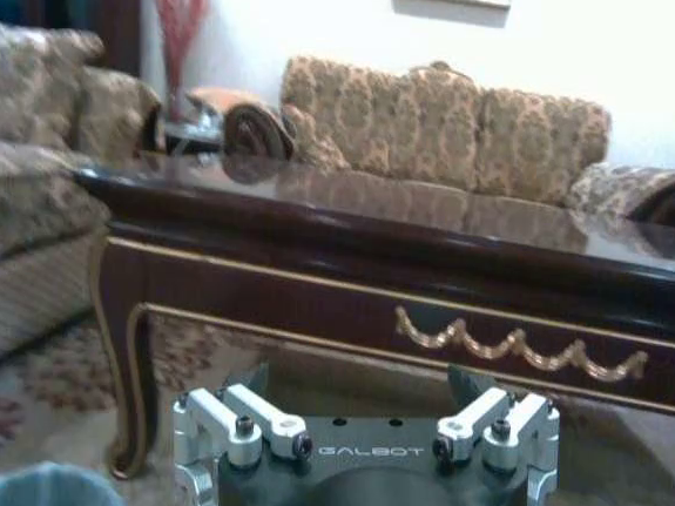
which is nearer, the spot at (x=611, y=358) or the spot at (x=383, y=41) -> The spot at (x=611, y=358).
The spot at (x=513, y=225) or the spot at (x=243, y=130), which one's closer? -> The spot at (x=513, y=225).
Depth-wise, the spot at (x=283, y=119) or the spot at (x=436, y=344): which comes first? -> The spot at (x=436, y=344).
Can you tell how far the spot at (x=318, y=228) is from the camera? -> 27.2 in.
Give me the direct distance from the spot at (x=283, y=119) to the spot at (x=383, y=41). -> 41.2 in.
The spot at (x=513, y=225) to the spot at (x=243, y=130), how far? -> 57.3 in.
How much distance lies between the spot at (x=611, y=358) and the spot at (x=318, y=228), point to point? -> 22.4 in.
